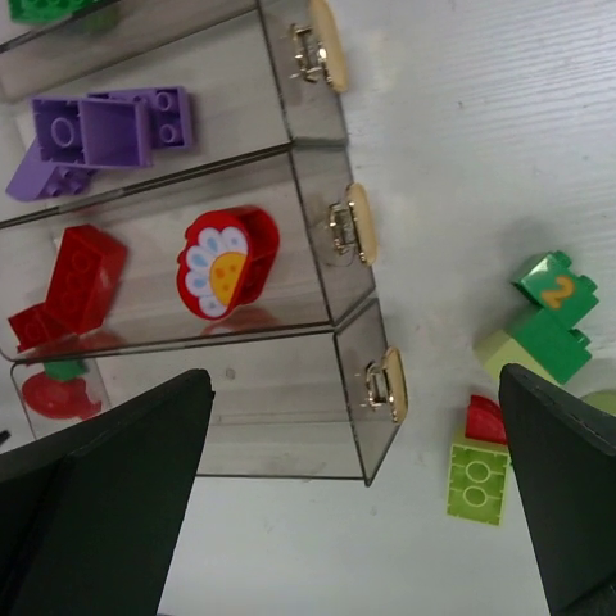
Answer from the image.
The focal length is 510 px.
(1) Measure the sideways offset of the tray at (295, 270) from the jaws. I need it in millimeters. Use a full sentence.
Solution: The lateral shift required before the jaws line up with the tray at (295, 270) is 39 mm to the left.
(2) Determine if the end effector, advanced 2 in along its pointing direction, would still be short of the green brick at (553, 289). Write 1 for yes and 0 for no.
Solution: 1
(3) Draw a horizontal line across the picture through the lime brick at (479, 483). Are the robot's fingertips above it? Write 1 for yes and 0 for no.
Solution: 1.
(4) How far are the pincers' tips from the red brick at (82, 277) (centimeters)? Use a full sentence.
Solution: From the end effector fingertips to the red brick at (82, 277) it is 24.9 cm.
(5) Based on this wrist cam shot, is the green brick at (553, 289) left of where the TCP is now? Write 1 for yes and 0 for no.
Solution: 0
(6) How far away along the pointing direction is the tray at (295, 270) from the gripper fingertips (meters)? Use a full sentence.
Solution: The tray at (295, 270) lies ahead of the gripper tips, along the gripper axis, by 0.129 m.
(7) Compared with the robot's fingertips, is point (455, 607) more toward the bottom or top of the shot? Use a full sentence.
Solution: Point (455, 607) is closer to the bottom edge than the robot's fingertips.
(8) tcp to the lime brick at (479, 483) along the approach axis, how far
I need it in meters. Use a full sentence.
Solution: Along the gripper's pointing direction, the lime brick at (479, 483) lies ahead of the fingertips by 0.024 m.
